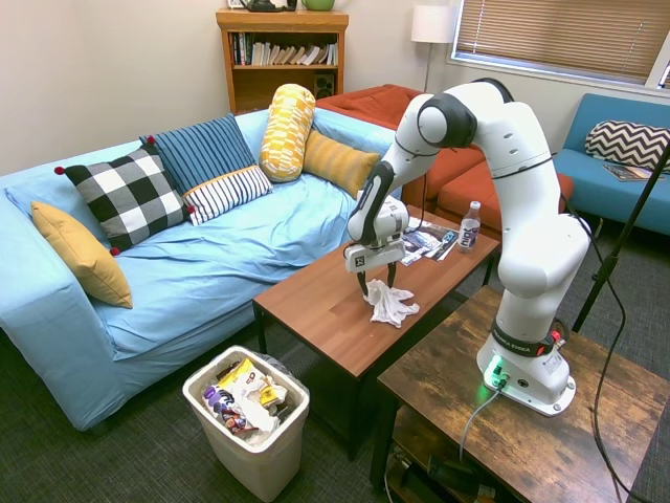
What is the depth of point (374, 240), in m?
1.104
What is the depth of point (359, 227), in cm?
109.1
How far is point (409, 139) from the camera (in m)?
0.931
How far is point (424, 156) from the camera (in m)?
0.948
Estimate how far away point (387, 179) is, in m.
0.984
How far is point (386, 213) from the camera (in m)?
1.115
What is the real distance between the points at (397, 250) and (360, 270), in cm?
13.4
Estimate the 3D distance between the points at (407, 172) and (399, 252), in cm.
38.2
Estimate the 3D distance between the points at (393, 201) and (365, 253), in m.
0.192
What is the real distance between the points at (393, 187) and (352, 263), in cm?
33.0
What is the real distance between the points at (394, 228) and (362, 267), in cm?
19.8
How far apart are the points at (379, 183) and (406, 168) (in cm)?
7.6
